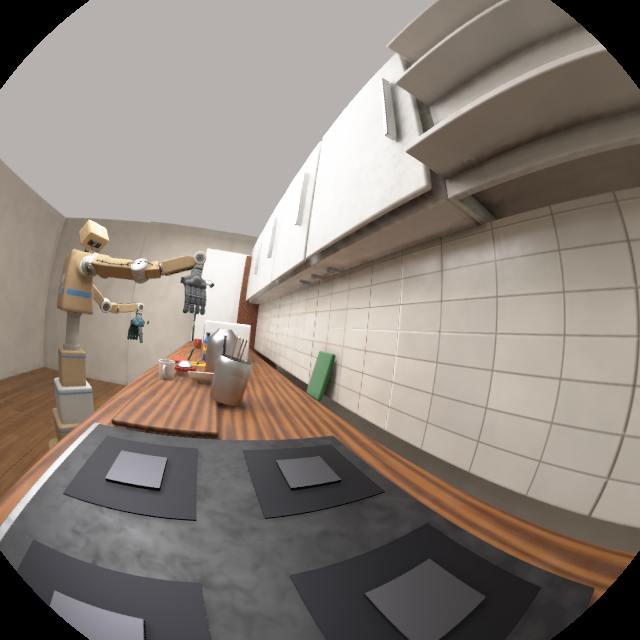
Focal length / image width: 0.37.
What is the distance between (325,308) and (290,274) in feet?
1.046

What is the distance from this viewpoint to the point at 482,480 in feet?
2.342

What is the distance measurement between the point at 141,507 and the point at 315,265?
100.1cm

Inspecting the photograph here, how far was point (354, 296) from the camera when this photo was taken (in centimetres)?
95.1

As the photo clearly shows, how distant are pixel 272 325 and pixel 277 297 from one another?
10.49 inches

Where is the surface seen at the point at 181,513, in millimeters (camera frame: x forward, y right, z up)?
(214, -194, -272)

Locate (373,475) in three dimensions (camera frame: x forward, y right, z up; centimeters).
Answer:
(40.6, 10.9, -31.8)

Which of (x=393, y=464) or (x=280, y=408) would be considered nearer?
(x=393, y=464)

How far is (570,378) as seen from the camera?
23.9 centimetres

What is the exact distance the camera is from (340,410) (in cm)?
191.2

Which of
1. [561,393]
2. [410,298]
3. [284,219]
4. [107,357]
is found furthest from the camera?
[107,357]

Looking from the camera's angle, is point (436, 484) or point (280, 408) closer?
point (436, 484)

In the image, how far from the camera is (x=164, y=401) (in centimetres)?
62.1

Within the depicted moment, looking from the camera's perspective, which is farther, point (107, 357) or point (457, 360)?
point (107, 357)

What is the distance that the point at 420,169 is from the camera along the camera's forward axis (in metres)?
0.404

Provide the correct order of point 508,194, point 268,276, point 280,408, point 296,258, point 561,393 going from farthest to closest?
point 268,276
point 296,258
point 280,408
point 508,194
point 561,393

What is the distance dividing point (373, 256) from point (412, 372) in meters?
0.431

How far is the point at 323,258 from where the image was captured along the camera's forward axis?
93.2 centimetres

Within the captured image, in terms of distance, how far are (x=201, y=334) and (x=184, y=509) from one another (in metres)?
2.974

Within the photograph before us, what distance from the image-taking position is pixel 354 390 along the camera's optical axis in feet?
2.842

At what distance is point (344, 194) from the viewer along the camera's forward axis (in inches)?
28.43

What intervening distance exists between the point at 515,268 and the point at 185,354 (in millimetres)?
2050

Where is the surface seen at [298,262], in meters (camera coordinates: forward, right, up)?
(1.078, -0.100, 0.267)
